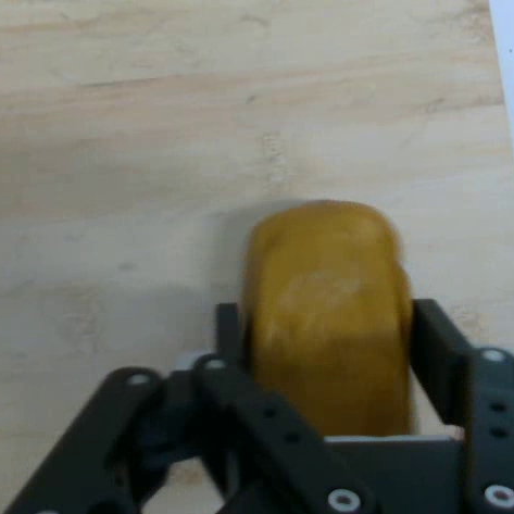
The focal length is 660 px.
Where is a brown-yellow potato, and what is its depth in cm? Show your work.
Position in the image: (329, 304)
Endpoints: (245, 317), (410, 319)
Apparent size = sqrt((410 - 245)^2 + (319 - 317)^2) = 165 px
Physical size ≈ 4.4 cm
Depth = focal length * physical size / apparent size = 660 * 4.4 / 165 = 17.6 cm
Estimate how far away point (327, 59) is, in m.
0.21
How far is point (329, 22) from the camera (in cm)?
21.5
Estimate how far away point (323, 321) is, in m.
0.17
